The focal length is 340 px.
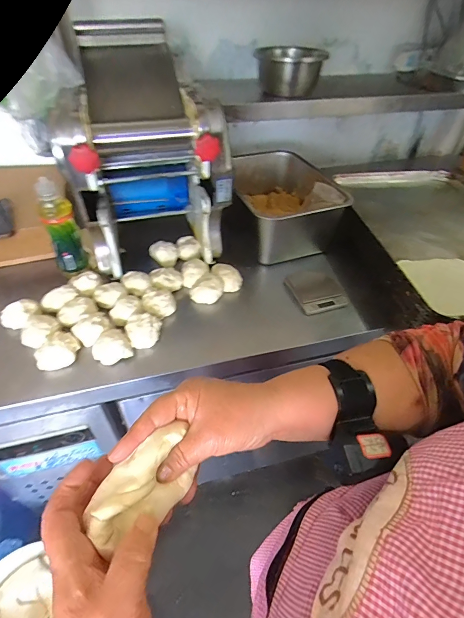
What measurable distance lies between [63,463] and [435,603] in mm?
805

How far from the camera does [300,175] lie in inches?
40.62

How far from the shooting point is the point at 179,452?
27.1 cm

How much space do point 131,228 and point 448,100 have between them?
104.2 centimetres

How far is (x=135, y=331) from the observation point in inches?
26.37

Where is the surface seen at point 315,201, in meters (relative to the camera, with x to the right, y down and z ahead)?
(0.189, -0.244, 0.781)

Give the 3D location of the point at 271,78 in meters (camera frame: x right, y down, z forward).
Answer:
(0.100, -0.583, 0.870)

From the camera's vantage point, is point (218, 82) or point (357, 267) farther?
point (218, 82)

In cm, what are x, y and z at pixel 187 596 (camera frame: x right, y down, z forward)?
(-13.3, 86.7, 103.8)

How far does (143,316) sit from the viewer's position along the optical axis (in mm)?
694

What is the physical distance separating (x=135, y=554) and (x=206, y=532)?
1111 mm

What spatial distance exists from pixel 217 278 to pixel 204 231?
0.393ft

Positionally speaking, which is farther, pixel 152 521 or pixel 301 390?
pixel 301 390

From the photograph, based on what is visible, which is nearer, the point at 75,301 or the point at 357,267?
the point at 75,301

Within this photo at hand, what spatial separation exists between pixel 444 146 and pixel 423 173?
48.4cm

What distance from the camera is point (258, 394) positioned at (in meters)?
0.28

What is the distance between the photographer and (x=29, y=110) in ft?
2.27

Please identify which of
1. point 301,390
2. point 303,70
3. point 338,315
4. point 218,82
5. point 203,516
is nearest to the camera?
point 301,390

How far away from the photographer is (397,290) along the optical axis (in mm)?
745

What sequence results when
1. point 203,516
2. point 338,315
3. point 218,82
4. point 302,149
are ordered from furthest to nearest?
point 302,149
point 203,516
point 218,82
point 338,315

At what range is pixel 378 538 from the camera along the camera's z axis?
213 millimetres

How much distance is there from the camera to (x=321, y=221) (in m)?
0.82

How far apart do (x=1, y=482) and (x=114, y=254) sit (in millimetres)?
582
